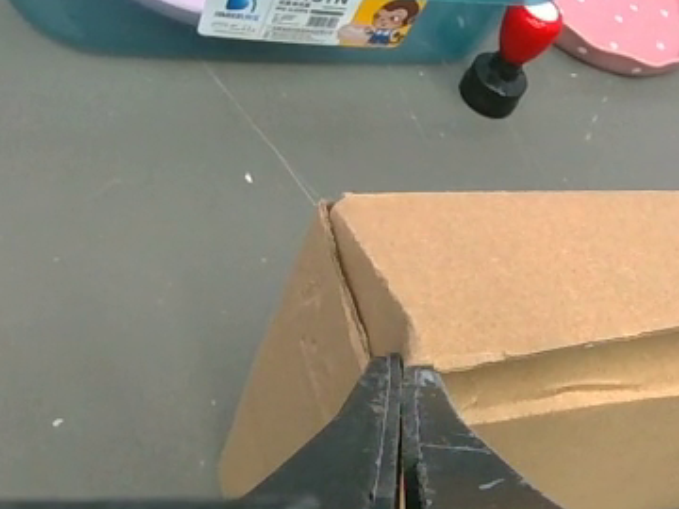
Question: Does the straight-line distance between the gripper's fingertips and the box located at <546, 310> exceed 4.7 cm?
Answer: no

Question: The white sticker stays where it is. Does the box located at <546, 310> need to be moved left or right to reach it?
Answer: left

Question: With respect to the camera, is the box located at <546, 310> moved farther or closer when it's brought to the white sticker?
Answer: farther

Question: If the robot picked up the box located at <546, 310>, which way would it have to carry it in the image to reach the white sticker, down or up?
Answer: up

